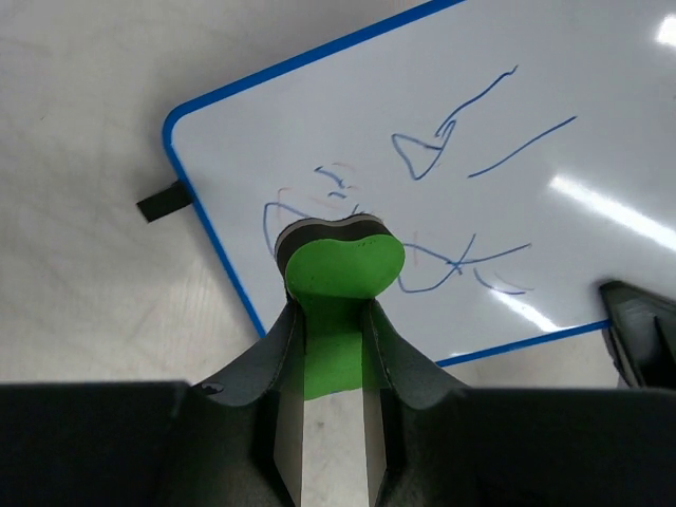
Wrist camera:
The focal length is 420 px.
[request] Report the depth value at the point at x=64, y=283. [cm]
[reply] 23.1 centimetres
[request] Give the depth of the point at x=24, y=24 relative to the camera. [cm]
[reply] 20.9 centimetres
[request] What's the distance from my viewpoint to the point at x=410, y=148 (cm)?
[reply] 22.5 centimetres
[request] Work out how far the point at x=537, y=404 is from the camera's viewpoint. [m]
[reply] 0.033 metres
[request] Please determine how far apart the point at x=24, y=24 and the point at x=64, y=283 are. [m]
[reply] 0.135 metres
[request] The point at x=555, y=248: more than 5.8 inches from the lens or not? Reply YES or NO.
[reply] YES
